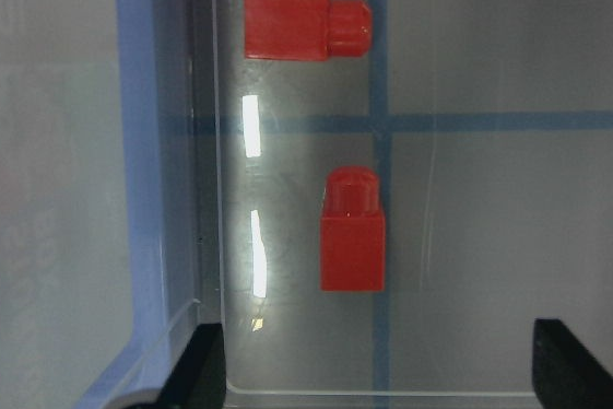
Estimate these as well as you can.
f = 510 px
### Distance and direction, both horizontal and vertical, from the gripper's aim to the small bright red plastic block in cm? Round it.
left 0, then up 1

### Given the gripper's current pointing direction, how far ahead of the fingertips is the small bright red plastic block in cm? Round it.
8

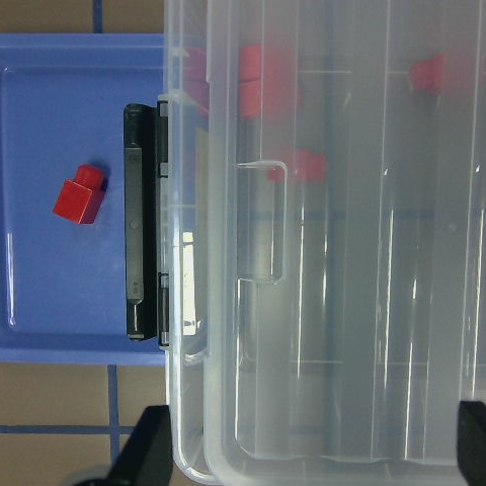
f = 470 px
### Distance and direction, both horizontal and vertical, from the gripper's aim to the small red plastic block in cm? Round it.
left 21, then up 7

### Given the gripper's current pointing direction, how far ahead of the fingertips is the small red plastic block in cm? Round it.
31

